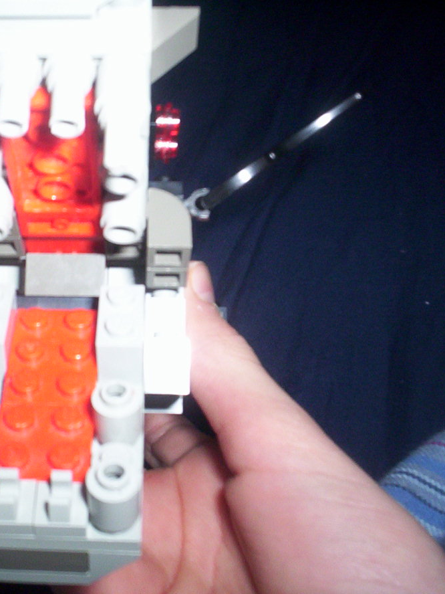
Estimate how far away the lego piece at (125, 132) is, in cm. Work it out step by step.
Edge pixels: (122, 51), (122, 196)
Actual size ≈ 2.1 cm
Apparent size = 196 - 51 = 145 px
Focal length ≈ 870 px
Distance from the camera = focal length × actual size / apparent size = 870 × 2.1 / 145 = 12.6 cm
